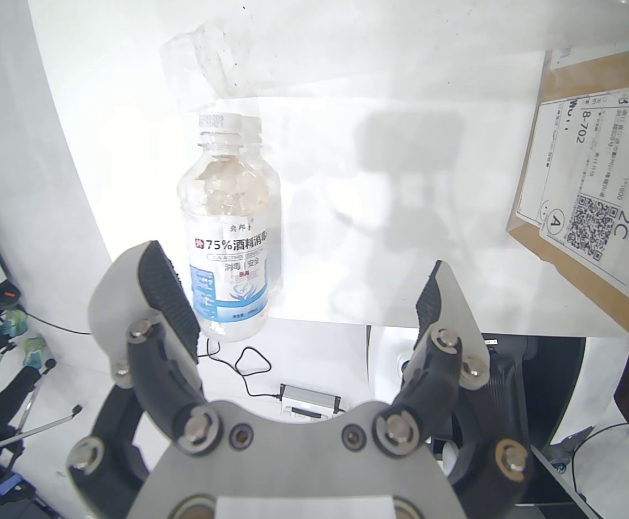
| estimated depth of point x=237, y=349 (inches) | 46.9 |
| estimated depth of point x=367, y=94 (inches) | 7.1 |
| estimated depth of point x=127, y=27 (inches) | 6.9 |
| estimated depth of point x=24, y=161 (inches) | 36.5 |
